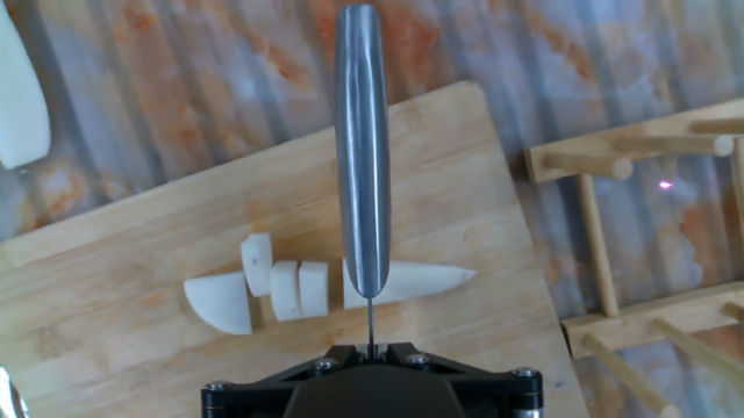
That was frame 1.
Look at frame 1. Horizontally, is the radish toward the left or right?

left

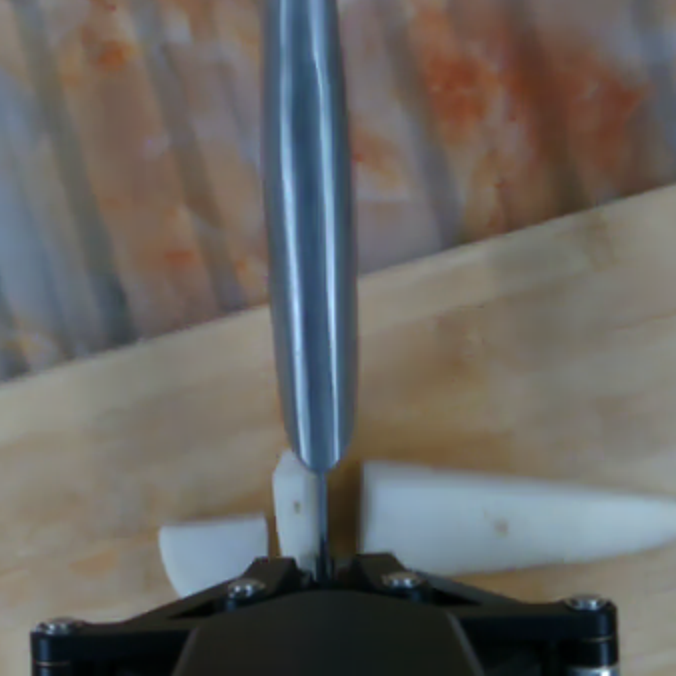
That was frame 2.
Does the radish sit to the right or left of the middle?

right

